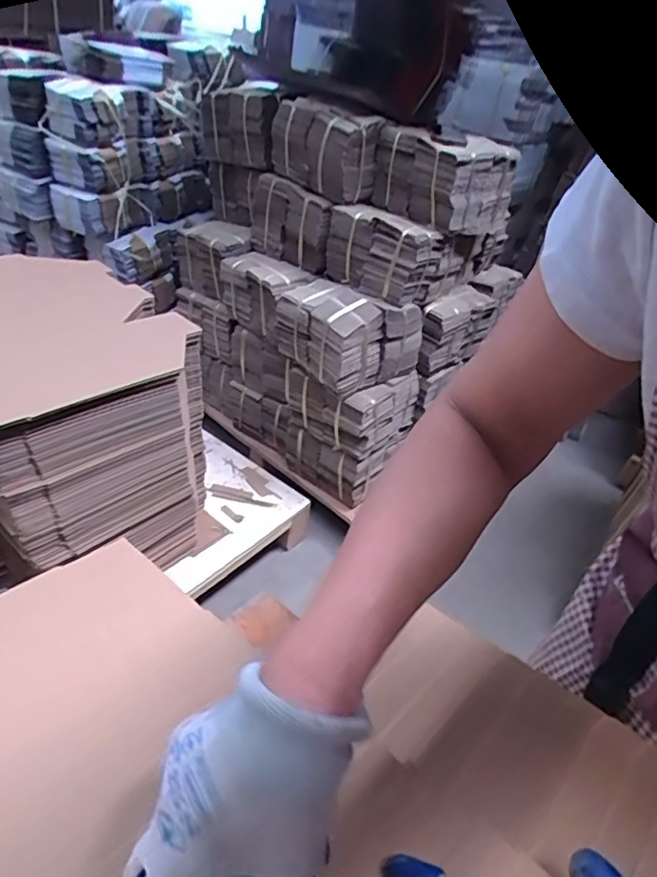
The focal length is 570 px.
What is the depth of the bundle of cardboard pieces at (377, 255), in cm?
137.4
